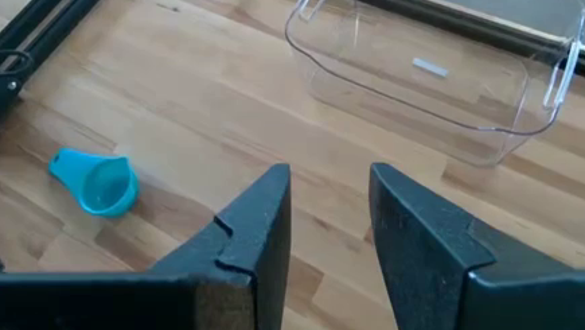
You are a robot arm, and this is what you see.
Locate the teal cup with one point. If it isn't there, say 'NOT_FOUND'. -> [97, 183]
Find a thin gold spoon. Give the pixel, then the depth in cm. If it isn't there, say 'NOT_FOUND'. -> NOT_FOUND
